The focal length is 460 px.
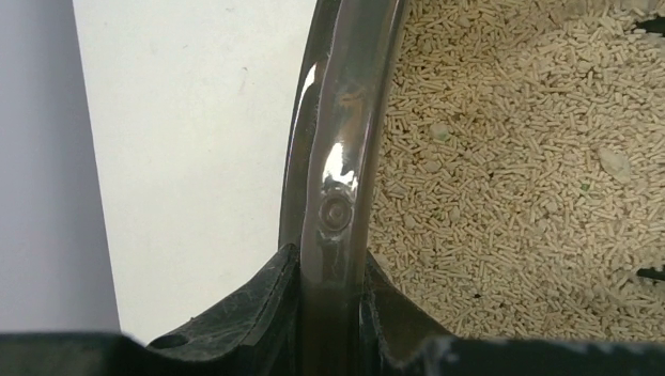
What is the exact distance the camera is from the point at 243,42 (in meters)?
0.38

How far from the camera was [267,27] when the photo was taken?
371 mm

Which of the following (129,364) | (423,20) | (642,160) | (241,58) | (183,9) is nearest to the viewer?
(129,364)

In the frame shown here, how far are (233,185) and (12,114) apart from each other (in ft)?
0.80

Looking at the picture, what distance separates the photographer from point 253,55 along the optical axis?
1.234 ft

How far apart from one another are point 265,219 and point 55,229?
0.23 metres

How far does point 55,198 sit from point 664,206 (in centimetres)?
49.3

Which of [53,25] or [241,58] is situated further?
[53,25]

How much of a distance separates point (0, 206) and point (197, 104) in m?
0.20

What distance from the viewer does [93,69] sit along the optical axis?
47.3 cm

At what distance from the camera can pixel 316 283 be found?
110 millimetres

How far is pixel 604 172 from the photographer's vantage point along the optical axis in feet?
0.70

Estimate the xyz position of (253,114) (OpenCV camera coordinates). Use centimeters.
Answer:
(-6.2, -5.8, 37.1)

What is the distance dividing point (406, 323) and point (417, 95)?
0.584 ft

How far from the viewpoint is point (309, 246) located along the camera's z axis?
0.11 metres

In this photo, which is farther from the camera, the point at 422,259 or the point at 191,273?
the point at 191,273

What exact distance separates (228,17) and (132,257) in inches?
9.07

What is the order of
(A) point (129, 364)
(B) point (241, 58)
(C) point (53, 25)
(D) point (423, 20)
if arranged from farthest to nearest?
(C) point (53, 25)
(B) point (241, 58)
(D) point (423, 20)
(A) point (129, 364)

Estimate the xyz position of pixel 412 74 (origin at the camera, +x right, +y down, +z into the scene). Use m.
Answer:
(0.042, -0.059, 0.243)

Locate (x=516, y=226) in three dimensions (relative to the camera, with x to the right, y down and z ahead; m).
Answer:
(0.091, 0.019, 0.224)

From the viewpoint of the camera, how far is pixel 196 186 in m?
0.40

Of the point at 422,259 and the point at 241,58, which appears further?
the point at 241,58

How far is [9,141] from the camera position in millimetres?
435
